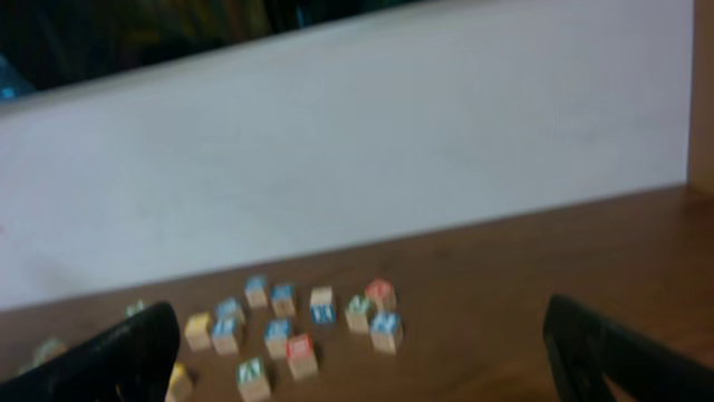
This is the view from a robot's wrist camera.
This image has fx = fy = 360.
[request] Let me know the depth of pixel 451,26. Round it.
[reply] Measured from the camera, pixel 451,26 is 0.55 m away.
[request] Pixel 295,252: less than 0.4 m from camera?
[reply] No
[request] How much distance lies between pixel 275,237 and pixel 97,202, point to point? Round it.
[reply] The distance of pixel 275,237 from pixel 97,202 is about 0.33 m.
